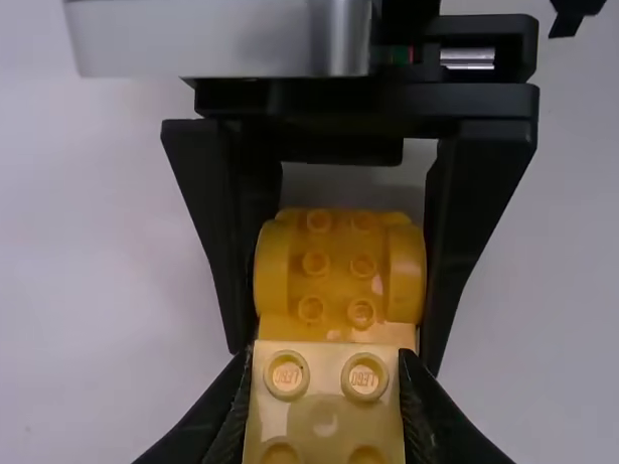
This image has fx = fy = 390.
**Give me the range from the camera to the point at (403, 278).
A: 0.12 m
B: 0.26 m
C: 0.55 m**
A: 0.12 m

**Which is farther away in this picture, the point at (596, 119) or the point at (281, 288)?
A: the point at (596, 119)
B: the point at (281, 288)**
A: the point at (596, 119)

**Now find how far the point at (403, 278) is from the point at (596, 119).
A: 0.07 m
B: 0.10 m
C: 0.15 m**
C: 0.15 m

